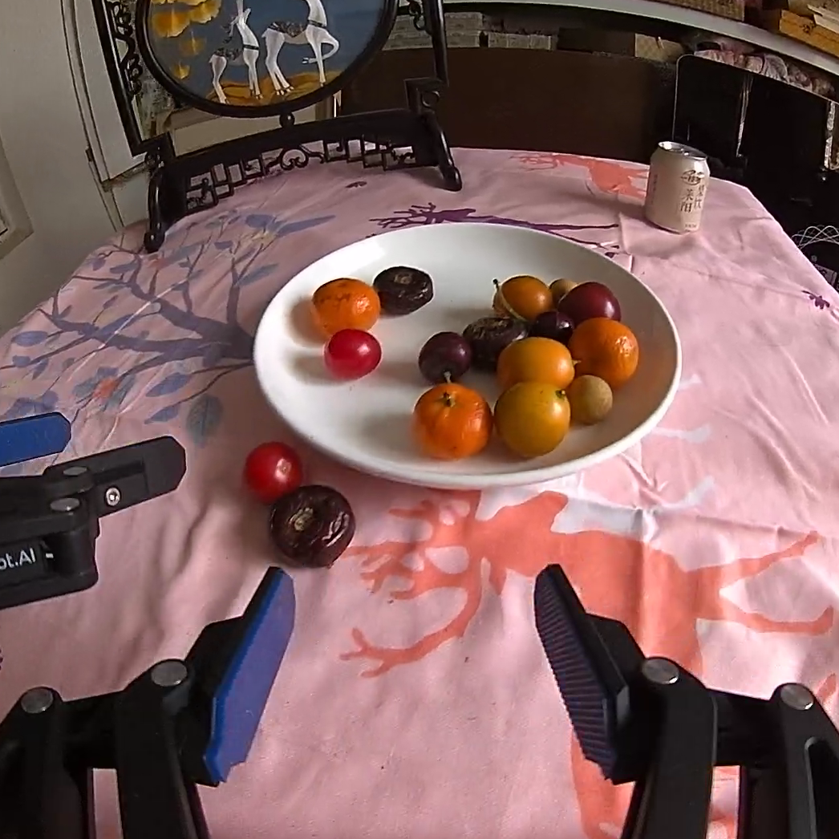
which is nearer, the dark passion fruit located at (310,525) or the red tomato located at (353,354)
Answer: The dark passion fruit, I think.
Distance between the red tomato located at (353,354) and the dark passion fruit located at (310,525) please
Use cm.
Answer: approx 10.7 cm
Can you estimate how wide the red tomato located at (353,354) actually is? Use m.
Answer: Looks like 0.033 m.
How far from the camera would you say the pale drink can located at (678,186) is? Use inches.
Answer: It's roughly 15.4 in from the lens.
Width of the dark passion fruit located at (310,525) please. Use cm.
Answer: Just about 3.9 cm.
